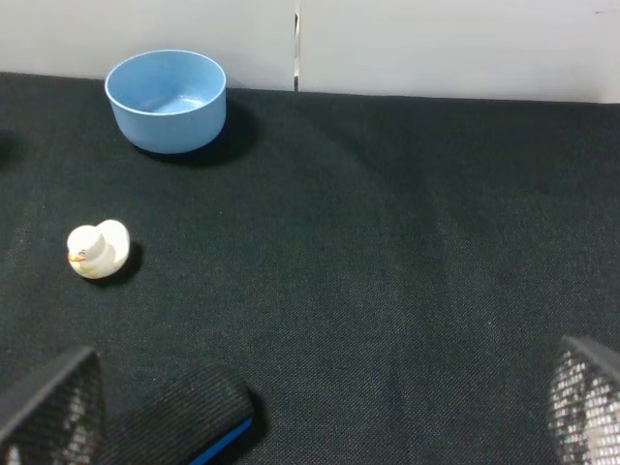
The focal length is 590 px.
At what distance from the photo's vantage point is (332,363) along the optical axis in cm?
42.7

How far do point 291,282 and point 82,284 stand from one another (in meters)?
0.163

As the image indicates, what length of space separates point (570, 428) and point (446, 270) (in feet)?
1.288

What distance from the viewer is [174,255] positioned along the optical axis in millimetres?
490

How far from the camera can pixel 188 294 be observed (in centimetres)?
46.4

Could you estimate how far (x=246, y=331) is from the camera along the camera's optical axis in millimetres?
442

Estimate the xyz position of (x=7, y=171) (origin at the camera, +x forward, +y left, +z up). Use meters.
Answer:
(0.549, 0.280, 0.057)

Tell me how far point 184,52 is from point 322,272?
0.980 ft

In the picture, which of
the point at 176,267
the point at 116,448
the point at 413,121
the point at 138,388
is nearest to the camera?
the point at 116,448

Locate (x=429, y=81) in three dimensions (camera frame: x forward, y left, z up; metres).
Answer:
(0.687, -0.136, 0.176)

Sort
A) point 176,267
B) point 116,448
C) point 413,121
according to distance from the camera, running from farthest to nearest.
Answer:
point 413,121
point 176,267
point 116,448

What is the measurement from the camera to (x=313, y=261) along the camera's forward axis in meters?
0.493

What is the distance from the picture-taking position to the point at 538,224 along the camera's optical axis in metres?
0.536

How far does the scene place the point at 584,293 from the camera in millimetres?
484

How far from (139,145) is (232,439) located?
1.030 feet

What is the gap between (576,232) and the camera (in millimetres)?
531

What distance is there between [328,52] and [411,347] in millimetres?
369

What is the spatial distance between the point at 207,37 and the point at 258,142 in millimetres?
152

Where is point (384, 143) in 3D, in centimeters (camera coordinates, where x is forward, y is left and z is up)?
(60.6, -7.4, 9.2)

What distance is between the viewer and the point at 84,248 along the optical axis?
1.471 ft

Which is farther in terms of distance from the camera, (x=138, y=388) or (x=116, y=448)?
(x=138, y=388)

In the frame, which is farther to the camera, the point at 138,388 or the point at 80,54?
the point at 80,54

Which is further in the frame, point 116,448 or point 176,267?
point 176,267
